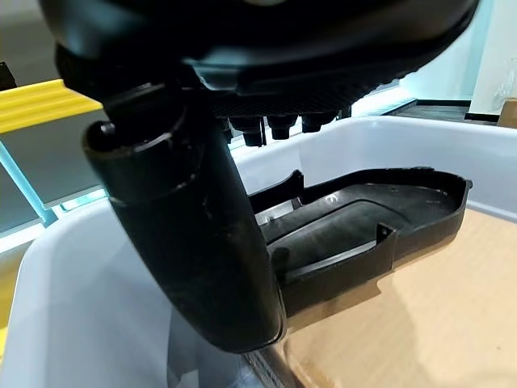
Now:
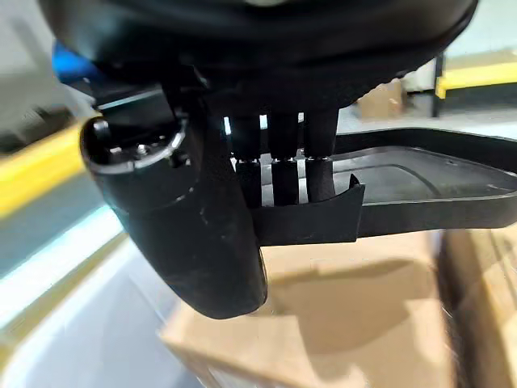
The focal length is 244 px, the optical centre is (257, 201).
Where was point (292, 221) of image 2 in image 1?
moved
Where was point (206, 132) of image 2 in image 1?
on the gripper
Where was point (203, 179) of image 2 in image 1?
on the gripper
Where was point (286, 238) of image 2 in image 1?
moved
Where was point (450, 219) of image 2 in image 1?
moved
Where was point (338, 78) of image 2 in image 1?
on the gripper
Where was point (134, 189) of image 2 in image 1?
on the gripper
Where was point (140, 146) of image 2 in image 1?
moved
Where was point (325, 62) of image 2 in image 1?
on the gripper
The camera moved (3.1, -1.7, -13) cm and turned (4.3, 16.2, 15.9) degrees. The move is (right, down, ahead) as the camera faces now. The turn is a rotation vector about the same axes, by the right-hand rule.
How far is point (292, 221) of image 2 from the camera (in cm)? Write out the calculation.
Same point in image 1: it moved, so can't triangulate
Depth by eye ~ 10.2 cm
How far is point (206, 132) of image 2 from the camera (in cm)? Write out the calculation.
Same point in image 1: it moves with the camera, so can't triangulate
Depth by eye ~ 6.1 cm
